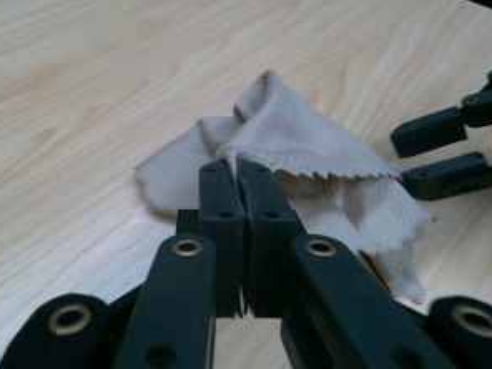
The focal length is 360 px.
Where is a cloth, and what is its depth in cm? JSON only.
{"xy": [353, 205], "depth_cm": 18.8}
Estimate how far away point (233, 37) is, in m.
0.344
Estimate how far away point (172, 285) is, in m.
0.062
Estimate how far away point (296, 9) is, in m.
0.383
